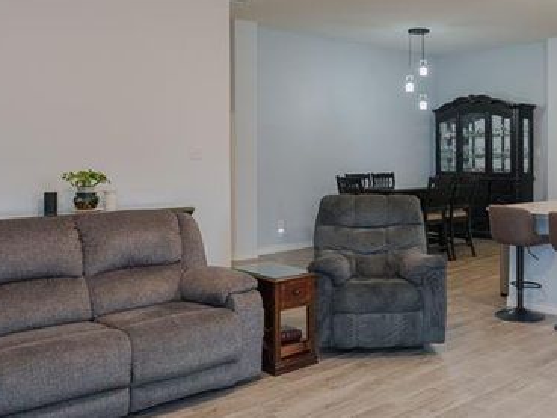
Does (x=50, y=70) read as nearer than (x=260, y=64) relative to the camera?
Yes

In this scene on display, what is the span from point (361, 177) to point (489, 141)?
6.78 feet

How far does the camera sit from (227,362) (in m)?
3.68

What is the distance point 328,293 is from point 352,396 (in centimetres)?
84

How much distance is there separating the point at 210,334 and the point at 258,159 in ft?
15.9

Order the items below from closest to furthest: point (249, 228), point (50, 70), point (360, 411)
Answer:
1. point (360, 411)
2. point (50, 70)
3. point (249, 228)

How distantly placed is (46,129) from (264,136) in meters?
3.58

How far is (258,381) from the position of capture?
392 centimetres

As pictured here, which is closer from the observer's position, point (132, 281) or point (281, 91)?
point (132, 281)

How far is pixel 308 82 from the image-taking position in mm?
8619

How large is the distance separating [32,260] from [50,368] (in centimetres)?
73

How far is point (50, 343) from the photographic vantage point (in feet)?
10.7

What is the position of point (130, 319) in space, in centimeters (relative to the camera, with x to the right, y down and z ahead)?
(-73, 56, 361)

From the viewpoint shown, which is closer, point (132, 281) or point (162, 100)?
point (132, 281)

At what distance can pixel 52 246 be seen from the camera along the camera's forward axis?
375 cm

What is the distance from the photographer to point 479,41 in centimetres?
859

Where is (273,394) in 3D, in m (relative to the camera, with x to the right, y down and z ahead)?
(0.01, 1.02, 3.70)

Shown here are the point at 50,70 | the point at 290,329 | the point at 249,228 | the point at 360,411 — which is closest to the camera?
the point at 360,411

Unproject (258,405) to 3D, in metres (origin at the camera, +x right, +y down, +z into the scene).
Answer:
(-0.07, 1.03, 3.57)

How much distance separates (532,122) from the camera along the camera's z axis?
28.2 ft

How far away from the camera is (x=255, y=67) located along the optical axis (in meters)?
7.88

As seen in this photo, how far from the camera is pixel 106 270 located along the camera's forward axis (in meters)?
3.91

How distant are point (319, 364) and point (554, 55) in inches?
244
